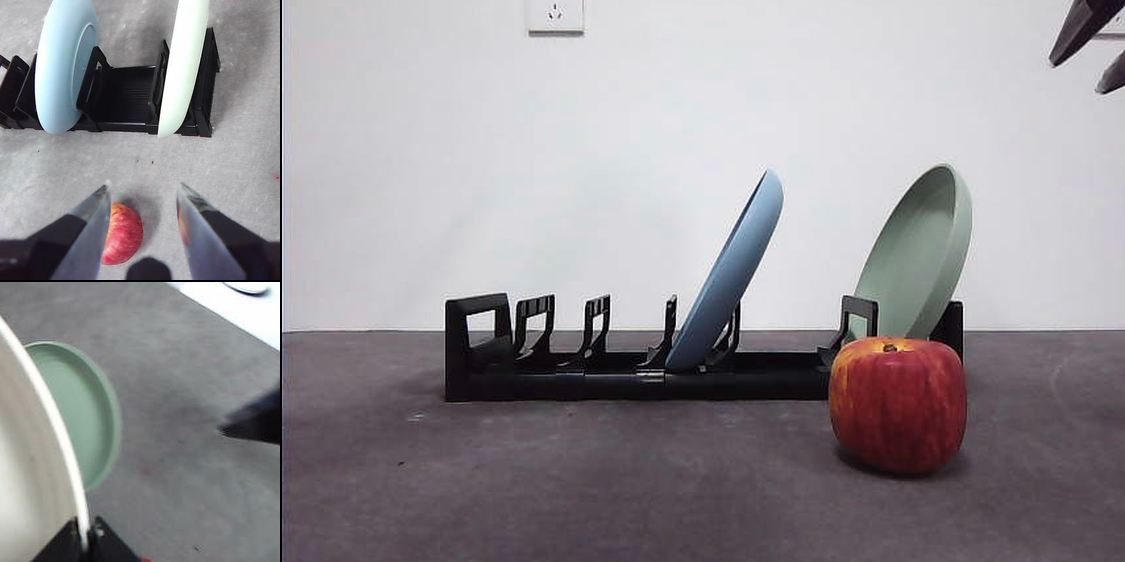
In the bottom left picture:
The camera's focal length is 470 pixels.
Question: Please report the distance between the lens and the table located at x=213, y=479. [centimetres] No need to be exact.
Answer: The z-distance from the camera to the table located at x=213, y=479 is 72cm.

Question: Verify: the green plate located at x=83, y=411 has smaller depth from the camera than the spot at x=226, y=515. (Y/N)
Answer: Y.

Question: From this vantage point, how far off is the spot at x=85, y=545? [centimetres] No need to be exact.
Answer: The z-distance from the camera to the spot at x=85, y=545 is 11cm.

